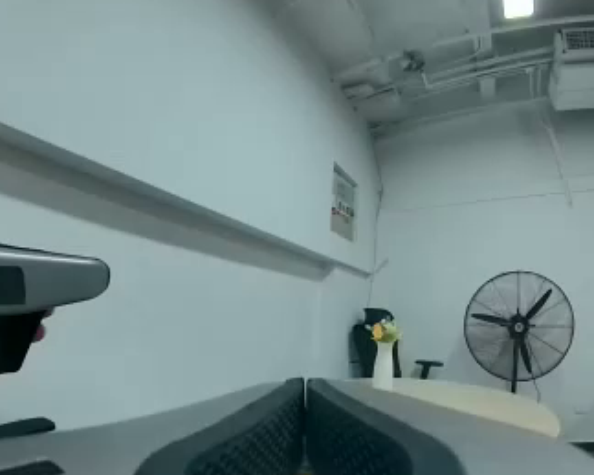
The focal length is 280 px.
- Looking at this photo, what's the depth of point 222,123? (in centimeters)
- Point 222,123 sits about 125.2cm away.
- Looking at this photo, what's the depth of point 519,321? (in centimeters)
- Point 519,321 sits about 163.9cm away.
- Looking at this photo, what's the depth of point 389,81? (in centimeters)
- Point 389,81 sits about 233.6cm away.
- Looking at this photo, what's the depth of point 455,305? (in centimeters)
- Point 455,305 sits about 225.9cm away.
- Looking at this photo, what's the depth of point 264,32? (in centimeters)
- Point 264,32 sits about 155.4cm away.
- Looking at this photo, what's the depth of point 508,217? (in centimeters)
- Point 508,217 sits about 215.4cm away.
